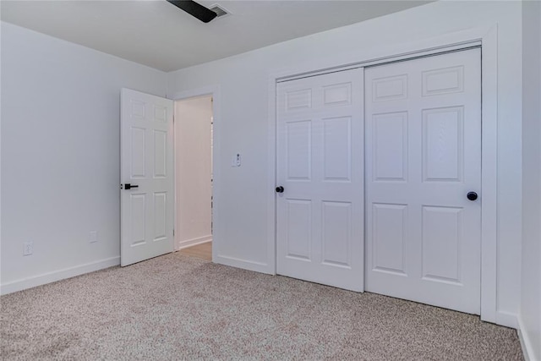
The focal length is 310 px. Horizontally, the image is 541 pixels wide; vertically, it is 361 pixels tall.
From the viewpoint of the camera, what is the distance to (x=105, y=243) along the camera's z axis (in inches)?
134

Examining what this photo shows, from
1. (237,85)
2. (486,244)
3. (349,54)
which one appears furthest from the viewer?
(237,85)

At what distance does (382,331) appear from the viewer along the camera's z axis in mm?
2021

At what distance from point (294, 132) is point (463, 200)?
154 cm

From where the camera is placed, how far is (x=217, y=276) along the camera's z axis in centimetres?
309

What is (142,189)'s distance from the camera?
359 centimetres

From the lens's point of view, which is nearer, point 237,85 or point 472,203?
point 472,203

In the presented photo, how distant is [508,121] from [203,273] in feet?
9.40

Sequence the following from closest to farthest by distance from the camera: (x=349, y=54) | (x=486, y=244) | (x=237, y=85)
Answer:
1. (x=486, y=244)
2. (x=349, y=54)
3. (x=237, y=85)

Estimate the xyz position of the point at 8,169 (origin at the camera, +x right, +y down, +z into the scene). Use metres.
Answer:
(-2.22, -0.09, 2.64)

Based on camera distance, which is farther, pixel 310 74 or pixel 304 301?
pixel 310 74

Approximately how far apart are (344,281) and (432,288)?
0.70 metres

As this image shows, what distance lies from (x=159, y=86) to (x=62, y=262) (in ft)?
7.44

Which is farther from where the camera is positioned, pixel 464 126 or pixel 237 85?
pixel 237 85

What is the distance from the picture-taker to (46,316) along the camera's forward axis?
221 centimetres

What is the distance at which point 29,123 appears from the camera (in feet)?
9.11

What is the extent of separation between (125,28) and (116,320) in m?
2.39

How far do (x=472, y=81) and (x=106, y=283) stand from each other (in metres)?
3.45

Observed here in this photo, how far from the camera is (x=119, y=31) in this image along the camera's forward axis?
2811 millimetres

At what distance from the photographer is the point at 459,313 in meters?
2.27

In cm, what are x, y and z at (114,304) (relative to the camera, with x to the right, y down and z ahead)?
(-121, 96, 242)

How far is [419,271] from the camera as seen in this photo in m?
2.45

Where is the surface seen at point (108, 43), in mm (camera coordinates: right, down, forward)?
(-1600, -1354, 3088)
